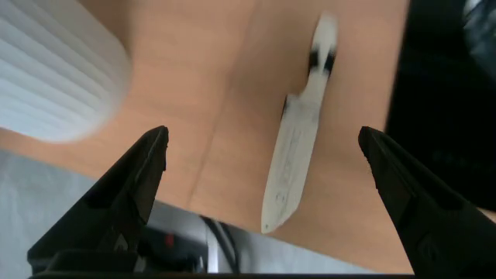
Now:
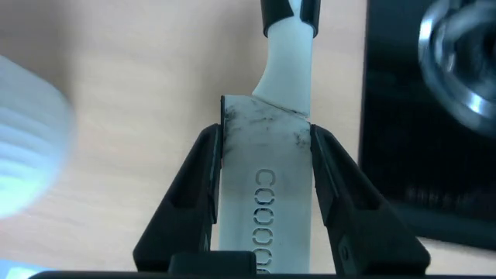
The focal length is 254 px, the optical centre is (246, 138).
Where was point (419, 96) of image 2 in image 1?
[459, 57]
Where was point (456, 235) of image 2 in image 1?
[479, 195]
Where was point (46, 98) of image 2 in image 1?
[108, 40]
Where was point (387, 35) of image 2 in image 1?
out of view
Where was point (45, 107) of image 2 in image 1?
[107, 47]
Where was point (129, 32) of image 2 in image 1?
out of view
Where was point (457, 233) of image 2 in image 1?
[480, 194]
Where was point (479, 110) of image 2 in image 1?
out of view
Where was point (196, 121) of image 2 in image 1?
[232, 70]
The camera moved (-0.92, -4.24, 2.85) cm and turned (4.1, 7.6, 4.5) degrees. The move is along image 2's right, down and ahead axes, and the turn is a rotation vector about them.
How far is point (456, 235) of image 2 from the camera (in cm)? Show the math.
Match in image 1: (479, 195)
Lens distortion: small
Without the rotation = (479, 195) rotated by (-4.1, -7.6, -4.5) degrees = (430, 192)
Disparity in y = 192 - 235 = -43 px
Pixels from centre = 192 - 138 = 54 px
Depth = (focal length × move down - pixels from centre × move ahead) / disparity = (254 × (-4.24) - 54 × 2.85) / (-43) = (-1076.96 - 153.9) / (-43) = -1230.86 / (-43) = 28.6 cm
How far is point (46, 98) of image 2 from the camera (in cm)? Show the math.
Match in image 1: (108, 40)
Lens distortion: small
Without the rotation = (108, 40) rotated by (-4.1, -7.6, -4.5) degrees = (58, 66)
Disparity in y = 66 - 98 = -32 px
Pixels from centre = 66 - 138 = -72 px
Depth = (focal length × move down - pixels from centre × move ahead) / disparity = (254 × (-4.24) - (-72) × 2.85) / (-32) = (-1076.96 - (-205.2)) / (-32) = -871.76 / (-32) = 27.2 cm
